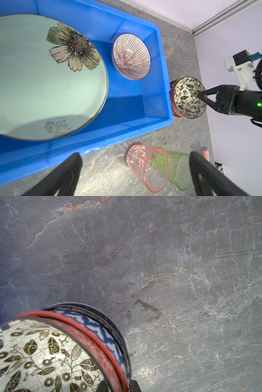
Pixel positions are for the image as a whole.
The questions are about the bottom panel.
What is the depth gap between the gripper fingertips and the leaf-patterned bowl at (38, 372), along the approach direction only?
3.4 cm

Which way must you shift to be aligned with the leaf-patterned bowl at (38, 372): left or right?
Left

